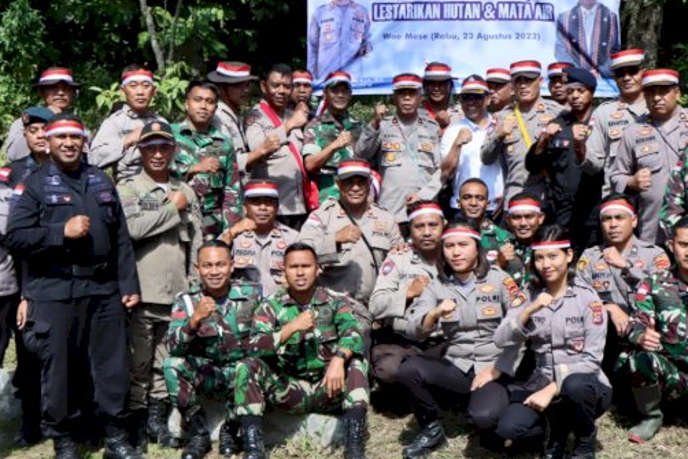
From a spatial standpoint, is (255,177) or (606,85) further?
(606,85)

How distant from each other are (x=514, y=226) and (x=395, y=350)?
1069 mm

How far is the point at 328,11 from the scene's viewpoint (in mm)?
8788

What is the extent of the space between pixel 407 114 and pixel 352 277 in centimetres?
135

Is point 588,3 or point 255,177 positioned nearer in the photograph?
point 255,177

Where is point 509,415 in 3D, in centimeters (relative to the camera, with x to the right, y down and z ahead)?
(92, 103, 566)

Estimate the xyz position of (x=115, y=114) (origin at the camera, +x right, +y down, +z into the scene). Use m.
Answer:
(-1.55, -0.78, 6.97)

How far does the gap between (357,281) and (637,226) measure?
186 cm

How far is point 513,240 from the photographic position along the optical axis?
256 inches

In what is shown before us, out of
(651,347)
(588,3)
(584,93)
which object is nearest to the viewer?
(651,347)

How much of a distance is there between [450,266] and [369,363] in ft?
3.17

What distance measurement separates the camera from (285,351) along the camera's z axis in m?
6.16

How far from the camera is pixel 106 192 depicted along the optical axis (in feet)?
19.2

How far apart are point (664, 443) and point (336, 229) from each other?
7.82 feet

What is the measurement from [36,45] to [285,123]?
5122 millimetres

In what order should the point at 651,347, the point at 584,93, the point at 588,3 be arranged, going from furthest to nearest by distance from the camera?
the point at 588,3 > the point at 584,93 > the point at 651,347

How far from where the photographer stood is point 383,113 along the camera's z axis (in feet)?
24.0

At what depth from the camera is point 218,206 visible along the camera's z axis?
271 inches

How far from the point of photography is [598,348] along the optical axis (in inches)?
226

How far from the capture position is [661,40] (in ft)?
39.8

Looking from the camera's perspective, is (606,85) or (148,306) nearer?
(148,306)

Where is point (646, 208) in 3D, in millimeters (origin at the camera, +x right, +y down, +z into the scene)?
(1944, -131, 6482)

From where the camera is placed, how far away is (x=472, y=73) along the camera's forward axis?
8.67m
